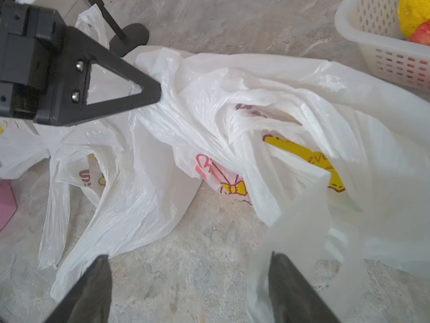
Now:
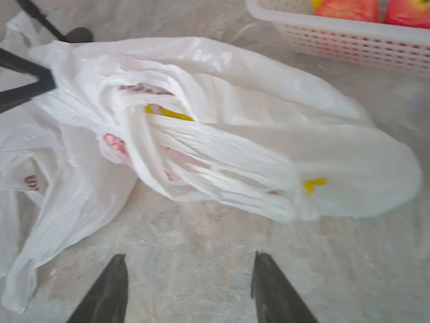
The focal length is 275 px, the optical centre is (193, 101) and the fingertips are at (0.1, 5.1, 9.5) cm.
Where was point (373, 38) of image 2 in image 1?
out of view
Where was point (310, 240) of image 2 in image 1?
[386, 286]
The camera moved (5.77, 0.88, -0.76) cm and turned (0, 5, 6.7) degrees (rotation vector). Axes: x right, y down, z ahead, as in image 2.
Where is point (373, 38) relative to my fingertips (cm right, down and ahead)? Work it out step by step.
Match in image 1: out of view, so can't triangulate
Estimated depth ~ 25.4 cm
Right of the camera ~ 16.7 cm
Down from the camera ~ -5.4 cm
From the fingertips = (right, down, depth) - fingertips = (16.7, -5.4, 25.4) - (0.1, 5.1, 9.5) = (16.6, -10.5, 15.9) cm
Would the fingertips close on that exact spot? no
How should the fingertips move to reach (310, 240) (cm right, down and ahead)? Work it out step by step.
Match in image 1: (386, 286)
Lens distortion: small
Without the rotation = (386, 286) rotated by (0, -5, -6.7) degrees = (371, 254)
Shift in x = 371 - 310 = 61 px
Pixels from centre = 371 - 193 = 178 px
Depth = (focal length * move right - pixels from centre * move ahead) / shift = (275 * 5.77 - 178 * (-0.76)) / 61 = (1586.75 - (-135.28)) / 61 = 1722.03 / 61 = 28.2 cm
Right of the camera ~ 12.1 cm
Down from the camera ~ 13.3 cm
From the fingertips = (right, down, depth) - fingertips = (12.1, 13.3, 28.2) - (0.1, 5.1, 9.5) = (12.0, 8.2, 18.7) cm
Would the fingertips close on that exact spot? no
